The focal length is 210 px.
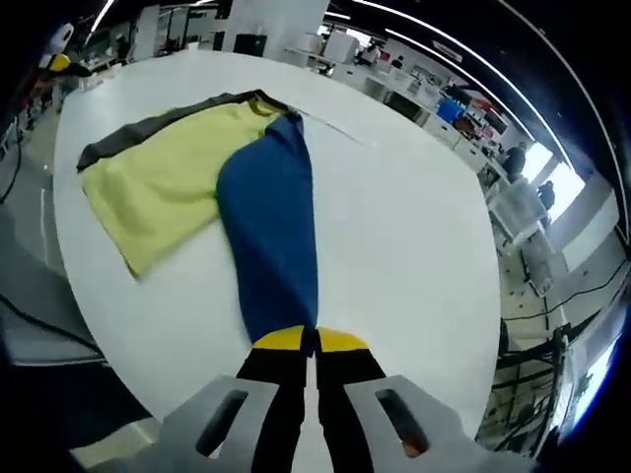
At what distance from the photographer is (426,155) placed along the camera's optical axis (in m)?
0.570

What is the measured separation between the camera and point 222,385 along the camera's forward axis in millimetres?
55

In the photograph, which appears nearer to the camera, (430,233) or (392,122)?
(430,233)

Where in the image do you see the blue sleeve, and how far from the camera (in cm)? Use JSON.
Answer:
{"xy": [272, 227], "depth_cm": 22.0}

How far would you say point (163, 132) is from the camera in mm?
260

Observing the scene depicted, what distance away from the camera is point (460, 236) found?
1.181 ft

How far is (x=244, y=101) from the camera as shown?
0.393 metres

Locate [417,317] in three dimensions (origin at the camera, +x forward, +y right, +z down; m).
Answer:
(0.220, 0.131, 0.100)

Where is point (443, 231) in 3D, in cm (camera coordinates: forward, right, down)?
(34.4, 25.2, -1.1)

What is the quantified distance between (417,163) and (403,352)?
1.601 feet

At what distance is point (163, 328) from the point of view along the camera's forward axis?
5.47 inches

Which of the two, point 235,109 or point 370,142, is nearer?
point 235,109

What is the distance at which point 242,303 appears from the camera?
176 mm

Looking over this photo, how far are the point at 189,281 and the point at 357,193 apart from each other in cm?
26.5

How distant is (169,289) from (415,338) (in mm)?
270

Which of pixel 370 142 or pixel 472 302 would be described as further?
pixel 370 142

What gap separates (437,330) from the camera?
0.216 metres

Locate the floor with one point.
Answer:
[31, 296]

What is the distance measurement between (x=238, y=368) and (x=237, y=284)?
0.260 ft
